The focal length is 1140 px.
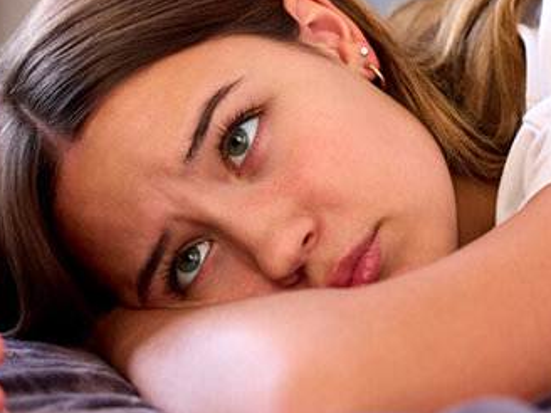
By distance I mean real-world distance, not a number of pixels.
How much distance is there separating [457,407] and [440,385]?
4 cm

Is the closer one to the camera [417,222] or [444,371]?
[444,371]

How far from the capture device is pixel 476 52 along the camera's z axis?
1011 millimetres

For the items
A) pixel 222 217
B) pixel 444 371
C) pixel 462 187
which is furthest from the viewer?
pixel 462 187

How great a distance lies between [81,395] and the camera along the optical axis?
2.21 ft

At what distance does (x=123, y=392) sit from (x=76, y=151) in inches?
7.6

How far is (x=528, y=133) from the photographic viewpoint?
2.85ft

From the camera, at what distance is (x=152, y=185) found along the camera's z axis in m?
0.78

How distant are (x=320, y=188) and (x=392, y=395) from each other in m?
0.24

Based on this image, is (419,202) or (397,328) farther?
(419,202)

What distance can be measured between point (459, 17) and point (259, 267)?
384mm

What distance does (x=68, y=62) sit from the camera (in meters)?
0.83

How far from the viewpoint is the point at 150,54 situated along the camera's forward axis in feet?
2.67

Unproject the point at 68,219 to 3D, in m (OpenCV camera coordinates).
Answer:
(-0.16, 0.01, 0.85)

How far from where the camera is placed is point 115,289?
34.9 inches

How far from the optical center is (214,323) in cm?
69

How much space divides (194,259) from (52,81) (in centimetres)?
17

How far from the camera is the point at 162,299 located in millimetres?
858

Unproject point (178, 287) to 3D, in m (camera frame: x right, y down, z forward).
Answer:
(-0.07, 0.06, 0.85)

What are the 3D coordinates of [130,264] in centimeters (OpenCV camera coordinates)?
(-11, 4, 83)

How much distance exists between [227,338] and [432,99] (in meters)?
0.37

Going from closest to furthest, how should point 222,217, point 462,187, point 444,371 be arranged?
point 444,371 < point 222,217 < point 462,187

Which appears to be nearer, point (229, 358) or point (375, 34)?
point (229, 358)
